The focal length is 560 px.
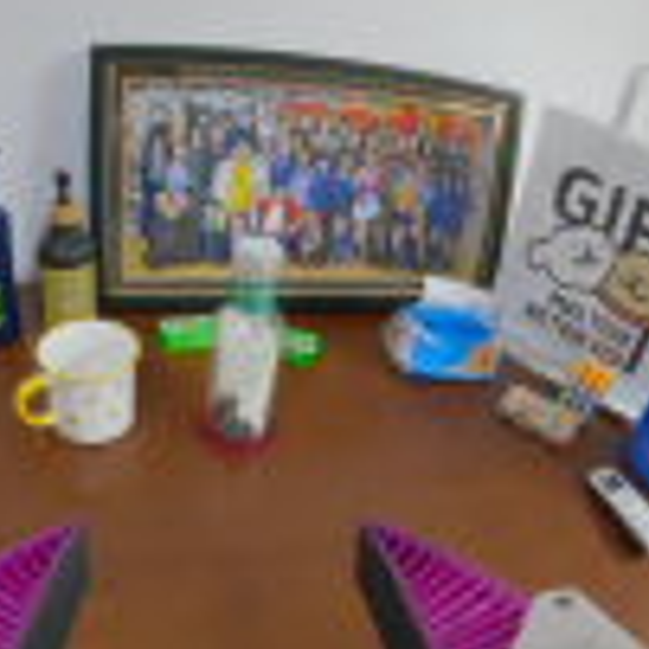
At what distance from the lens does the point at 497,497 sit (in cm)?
54.1

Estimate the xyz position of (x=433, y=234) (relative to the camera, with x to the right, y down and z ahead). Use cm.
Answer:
(16.3, -13.0, 80.9)

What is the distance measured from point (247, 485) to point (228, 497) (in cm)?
2.5

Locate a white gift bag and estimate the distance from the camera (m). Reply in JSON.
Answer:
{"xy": [613, 247], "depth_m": 0.641}

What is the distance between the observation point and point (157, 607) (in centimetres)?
37.4

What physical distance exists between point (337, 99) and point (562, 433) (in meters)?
0.501

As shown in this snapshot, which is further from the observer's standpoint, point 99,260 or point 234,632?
point 99,260

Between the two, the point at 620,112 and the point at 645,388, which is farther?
the point at 645,388

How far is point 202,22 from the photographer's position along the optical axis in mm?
628

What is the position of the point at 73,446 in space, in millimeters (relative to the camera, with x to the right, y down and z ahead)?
(-237, 119, 492)

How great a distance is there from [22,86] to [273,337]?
18.56 inches

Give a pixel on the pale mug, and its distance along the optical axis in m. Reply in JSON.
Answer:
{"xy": [86, 382], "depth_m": 0.454}

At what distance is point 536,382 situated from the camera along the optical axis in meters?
0.732

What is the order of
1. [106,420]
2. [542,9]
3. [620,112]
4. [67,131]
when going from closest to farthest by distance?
[106,420] → [620,112] → [67,131] → [542,9]

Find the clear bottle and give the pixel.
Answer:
[247, 350]

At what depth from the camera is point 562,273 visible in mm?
697

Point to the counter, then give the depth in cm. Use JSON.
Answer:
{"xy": [215, 632], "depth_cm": 36.7}

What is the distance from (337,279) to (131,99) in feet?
1.203

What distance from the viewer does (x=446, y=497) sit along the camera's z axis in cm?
53.1

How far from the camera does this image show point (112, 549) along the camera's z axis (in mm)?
408

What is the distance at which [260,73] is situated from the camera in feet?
2.113
